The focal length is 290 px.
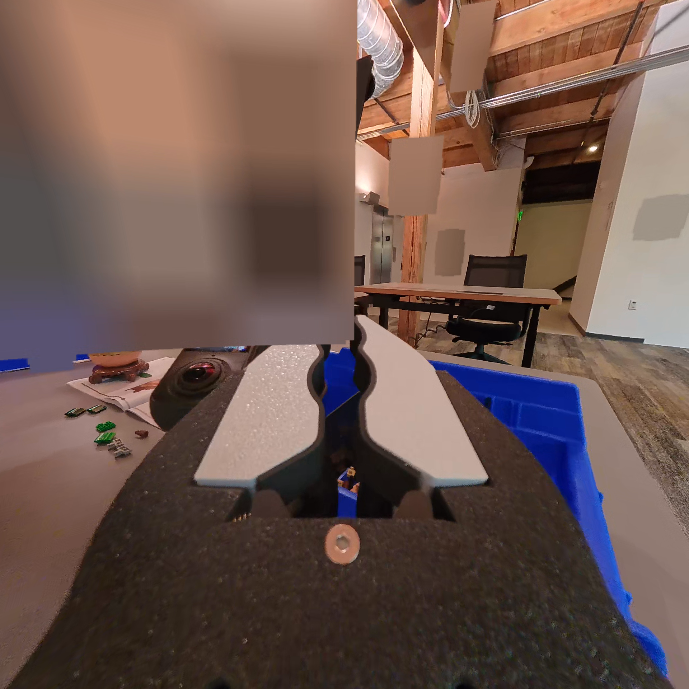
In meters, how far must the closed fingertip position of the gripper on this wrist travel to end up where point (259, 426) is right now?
0.08

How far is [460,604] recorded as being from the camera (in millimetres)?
43

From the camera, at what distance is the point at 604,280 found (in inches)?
145.50

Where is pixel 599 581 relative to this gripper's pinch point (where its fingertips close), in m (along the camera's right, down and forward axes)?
(0.044, 0.050, -0.095)

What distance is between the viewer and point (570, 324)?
448.4 cm

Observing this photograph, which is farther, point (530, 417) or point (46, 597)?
point (530, 417)

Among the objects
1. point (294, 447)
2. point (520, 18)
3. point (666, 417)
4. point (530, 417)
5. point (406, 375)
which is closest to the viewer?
point (294, 447)

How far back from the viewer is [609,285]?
3.67 m

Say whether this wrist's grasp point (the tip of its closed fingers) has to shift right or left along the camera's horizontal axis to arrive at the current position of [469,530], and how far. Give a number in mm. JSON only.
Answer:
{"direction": "right", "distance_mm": 24}

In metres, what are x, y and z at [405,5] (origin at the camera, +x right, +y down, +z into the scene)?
(0.394, -2.191, 1.871)

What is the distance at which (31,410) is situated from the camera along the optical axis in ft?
1.40

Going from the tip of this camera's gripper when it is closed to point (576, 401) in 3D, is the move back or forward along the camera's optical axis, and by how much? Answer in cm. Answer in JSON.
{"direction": "forward", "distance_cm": 11.5}

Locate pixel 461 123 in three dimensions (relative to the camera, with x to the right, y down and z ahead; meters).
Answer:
(2.018, -3.823, 4.995)

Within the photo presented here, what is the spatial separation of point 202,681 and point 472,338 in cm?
239.9

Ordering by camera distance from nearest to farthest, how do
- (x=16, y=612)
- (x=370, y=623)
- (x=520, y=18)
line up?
(x=370, y=623), (x=16, y=612), (x=520, y=18)

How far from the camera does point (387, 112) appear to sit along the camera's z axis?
4.07m

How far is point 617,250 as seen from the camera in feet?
11.78

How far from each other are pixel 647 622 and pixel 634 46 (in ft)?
19.54

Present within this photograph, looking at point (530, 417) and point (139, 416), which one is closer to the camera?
point (530, 417)

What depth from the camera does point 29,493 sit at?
0.899 feet

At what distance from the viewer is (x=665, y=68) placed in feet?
10.26

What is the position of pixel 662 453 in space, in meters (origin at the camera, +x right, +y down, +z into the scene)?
(1.642, 0.565, 1.494)

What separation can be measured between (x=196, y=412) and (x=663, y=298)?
5074 millimetres

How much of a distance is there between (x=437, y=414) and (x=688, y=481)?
2.04 m

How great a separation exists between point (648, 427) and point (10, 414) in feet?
8.80

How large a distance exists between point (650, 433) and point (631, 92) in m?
4.62
